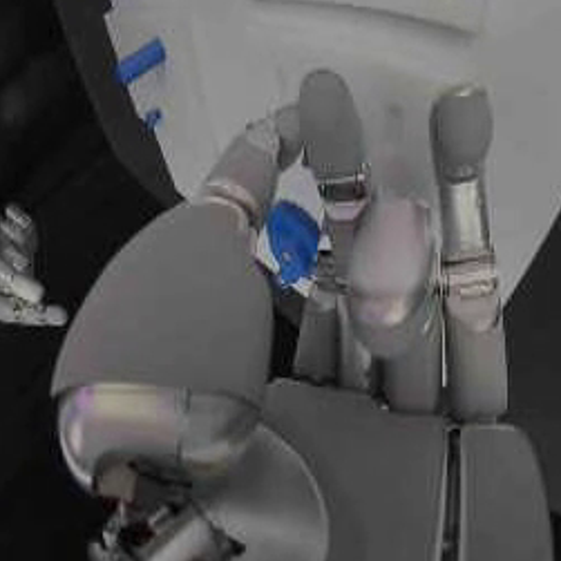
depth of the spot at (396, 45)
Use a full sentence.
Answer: The distance from the camera to the spot at (396, 45) is 96 mm.
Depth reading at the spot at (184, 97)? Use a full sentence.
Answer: From the lens, the spot at (184, 97) is about 204 mm away.
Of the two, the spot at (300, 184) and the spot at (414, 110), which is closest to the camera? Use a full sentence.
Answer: Between the spot at (300, 184) and the spot at (414, 110), the one closer to the camera is the spot at (414, 110).
